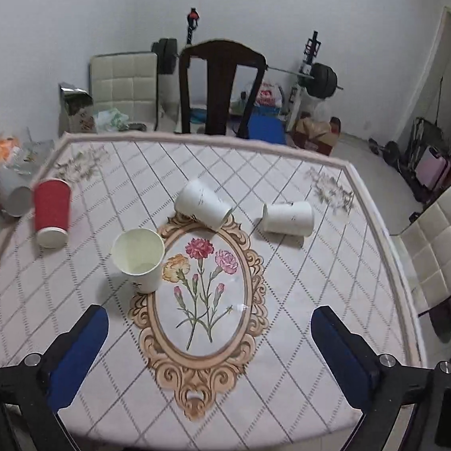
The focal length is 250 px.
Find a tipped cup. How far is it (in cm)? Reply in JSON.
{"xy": [203, 204], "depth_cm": 42.1}
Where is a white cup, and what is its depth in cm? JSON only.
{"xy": [139, 263], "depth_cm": 33.1}
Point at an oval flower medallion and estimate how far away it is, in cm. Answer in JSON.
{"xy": [206, 305], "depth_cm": 37.0}
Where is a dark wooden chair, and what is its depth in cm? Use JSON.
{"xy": [220, 86], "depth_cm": 104.4}
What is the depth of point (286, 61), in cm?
174.5
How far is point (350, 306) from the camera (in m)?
0.389
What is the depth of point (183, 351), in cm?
32.4
